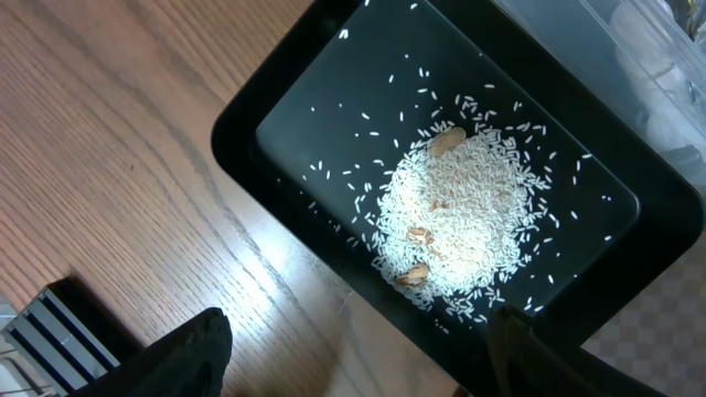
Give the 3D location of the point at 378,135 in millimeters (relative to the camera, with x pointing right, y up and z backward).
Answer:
(17, 46, -260)

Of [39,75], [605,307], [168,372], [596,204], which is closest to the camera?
[168,372]

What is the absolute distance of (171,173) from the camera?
0.915 ft

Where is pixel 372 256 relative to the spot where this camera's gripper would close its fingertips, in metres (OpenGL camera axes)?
(0.013, -0.009, -0.175)

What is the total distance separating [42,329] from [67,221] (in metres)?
0.087

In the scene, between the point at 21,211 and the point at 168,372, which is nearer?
the point at 168,372

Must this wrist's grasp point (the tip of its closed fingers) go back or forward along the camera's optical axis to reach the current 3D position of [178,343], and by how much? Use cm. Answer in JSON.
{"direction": "back", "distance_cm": 2.1}

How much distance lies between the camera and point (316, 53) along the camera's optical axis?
25.6 centimetres

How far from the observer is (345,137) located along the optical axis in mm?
262

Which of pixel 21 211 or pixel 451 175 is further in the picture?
pixel 21 211

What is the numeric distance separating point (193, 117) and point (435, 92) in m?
0.182

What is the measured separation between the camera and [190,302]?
291 mm

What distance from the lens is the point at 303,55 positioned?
0.250 meters

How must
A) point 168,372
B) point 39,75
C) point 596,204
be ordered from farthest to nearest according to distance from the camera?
1. point 39,75
2. point 596,204
3. point 168,372

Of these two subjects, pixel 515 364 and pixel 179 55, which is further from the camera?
pixel 179 55

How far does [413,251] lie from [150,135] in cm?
22.1

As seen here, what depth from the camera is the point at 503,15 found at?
20.8 cm

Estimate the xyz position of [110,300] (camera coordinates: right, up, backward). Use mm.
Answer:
(-204, -85, -296)

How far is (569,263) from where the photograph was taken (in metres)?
0.260

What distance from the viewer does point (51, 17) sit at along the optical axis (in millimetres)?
272

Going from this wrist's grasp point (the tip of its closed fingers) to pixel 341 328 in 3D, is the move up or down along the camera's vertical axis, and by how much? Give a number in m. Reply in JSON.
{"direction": "down", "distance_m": 0.068}

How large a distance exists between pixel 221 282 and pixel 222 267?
13 mm

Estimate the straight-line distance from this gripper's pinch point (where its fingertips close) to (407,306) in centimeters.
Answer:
18.6

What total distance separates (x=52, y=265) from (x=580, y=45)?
0.436 metres

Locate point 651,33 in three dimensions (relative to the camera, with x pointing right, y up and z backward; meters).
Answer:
(0.183, 0.102, -0.219)

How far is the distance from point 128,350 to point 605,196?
390 millimetres

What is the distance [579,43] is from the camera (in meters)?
0.234
